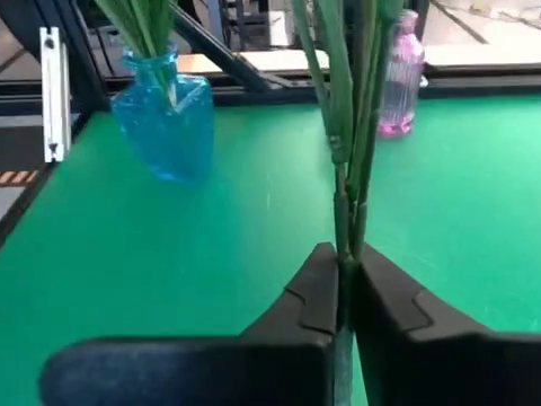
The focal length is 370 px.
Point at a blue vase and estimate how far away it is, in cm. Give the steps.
Position in the image: (163, 105)
Endpoints: (113, 113), (213, 113)
Apparent size = 213 - 113 = 100 px
Actual size ~ 8.5 cm
Distance from the camera = focal length * actual size / apparent size = 370 * 8.5 / 100 = 31.4 cm
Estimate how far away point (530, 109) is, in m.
0.47
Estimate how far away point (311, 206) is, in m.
0.34
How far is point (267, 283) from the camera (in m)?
0.28
